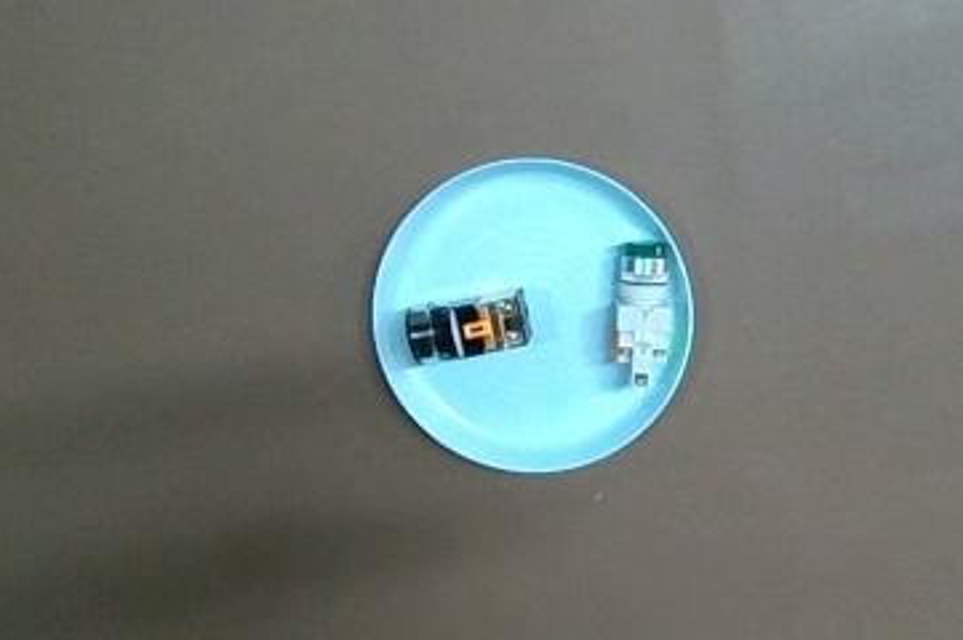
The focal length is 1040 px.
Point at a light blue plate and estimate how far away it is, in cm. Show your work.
Position in the image: (540, 228)
Endpoints: (374, 314), (692, 314)
Size in pixels = 692 - 374 = 318 px
True size ≈ 18.5 cm
Distance = focal length × true size / size in pixels = 1040 × 18.5 / 318 = 60.5 cm
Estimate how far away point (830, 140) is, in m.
0.594
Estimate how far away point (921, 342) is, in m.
0.617
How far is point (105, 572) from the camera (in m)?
0.648
